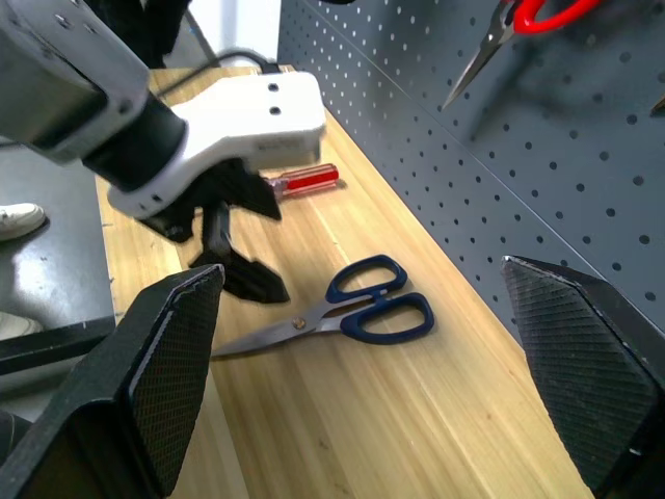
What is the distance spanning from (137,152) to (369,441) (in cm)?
22.0

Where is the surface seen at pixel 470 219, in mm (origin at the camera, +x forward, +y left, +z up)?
(367, -130, 26)

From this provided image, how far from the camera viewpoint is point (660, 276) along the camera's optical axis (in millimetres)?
237

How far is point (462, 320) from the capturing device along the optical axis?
0.343 metres

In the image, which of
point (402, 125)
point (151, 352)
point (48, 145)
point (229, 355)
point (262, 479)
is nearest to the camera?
point (151, 352)

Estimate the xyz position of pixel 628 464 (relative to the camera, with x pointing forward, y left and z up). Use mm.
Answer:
(63, -48, -34)

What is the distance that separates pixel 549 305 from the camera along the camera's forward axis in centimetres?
8.3

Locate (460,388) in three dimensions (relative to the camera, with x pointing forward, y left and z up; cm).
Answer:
(29.9, -9.9, -10.3)

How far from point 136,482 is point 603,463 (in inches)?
3.01

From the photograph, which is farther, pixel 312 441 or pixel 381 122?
pixel 381 122

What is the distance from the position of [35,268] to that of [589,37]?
1281mm

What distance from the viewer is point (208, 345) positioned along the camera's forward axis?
0.090 meters

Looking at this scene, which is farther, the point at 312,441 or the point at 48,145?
the point at 312,441

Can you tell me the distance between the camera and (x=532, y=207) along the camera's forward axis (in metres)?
0.305

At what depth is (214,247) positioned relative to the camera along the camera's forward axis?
0.750 ft

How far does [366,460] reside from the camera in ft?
0.838

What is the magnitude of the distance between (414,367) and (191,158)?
215mm

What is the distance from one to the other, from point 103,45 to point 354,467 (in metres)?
0.262

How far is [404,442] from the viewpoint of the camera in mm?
266

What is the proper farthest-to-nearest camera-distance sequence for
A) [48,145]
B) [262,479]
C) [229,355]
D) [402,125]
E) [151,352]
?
[402,125] > [229,355] > [262,479] > [48,145] > [151,352]

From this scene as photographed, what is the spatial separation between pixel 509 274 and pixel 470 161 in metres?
0.274

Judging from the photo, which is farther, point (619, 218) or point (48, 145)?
point (619, 218)

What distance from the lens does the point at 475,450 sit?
0.268 m
